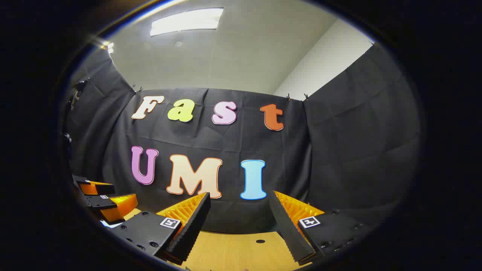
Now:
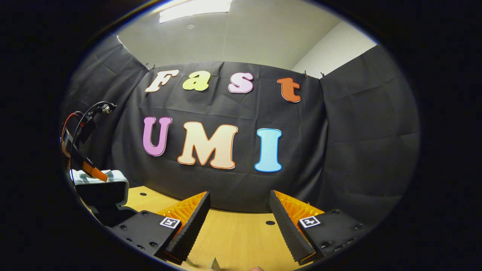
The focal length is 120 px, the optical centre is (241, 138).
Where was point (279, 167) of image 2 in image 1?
[264, 194]
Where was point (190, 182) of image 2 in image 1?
hidden
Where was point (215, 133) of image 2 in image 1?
[200, 166]
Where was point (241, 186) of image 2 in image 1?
[228, 214]
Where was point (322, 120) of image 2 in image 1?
[305, 145]
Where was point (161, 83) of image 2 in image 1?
[147, 110]
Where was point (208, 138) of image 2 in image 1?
[194, 171]
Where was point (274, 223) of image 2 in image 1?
[264, 241]
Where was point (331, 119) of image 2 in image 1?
[315, 143]
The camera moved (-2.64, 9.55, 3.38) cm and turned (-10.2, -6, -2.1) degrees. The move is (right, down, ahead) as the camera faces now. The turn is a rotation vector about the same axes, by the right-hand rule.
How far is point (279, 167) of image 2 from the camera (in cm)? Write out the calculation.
Match in image 1: (264, 194)
Lens distortion: too large to triangulate
Depth ≈ 72.1 cm
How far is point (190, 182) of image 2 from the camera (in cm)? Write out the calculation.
Match in image 1: hidden, so can't triangulate
Depth ≈ 65.9 cm
